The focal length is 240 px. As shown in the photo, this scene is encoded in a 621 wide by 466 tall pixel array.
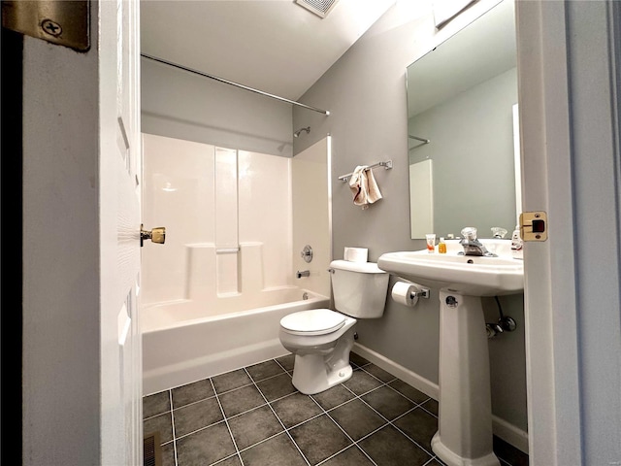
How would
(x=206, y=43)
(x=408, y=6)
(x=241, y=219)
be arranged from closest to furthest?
(x=408, y=6), (x=206, y=43), (x=241, y=219)

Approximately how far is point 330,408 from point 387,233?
3.43ft

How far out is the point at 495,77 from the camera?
108 cm

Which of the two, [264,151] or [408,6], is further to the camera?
[264,151]

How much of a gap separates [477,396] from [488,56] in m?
1.46

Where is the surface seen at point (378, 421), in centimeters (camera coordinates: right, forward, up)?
(33, 117, -92)

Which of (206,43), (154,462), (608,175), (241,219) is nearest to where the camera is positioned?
(608,175)

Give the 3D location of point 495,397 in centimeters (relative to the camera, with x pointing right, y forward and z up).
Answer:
(85, 111, -76)

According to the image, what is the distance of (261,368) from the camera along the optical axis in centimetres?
167

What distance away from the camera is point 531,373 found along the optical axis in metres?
0.48

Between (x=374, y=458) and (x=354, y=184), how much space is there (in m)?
1.41

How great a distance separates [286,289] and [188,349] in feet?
3.64

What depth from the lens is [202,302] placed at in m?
2.10

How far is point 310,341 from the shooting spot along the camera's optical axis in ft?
4.26

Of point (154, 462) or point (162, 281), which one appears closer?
point (154, 462)

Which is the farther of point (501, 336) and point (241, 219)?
point (241, 219)

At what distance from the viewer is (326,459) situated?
98cm

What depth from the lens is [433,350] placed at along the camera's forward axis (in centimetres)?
133

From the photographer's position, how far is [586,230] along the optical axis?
415 millimetres

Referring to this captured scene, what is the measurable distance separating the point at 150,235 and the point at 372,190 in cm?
132

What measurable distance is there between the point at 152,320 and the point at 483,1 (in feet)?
9.03

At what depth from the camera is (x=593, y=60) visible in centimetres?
42

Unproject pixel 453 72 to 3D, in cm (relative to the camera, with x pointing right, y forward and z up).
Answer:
(74, 124, 83)
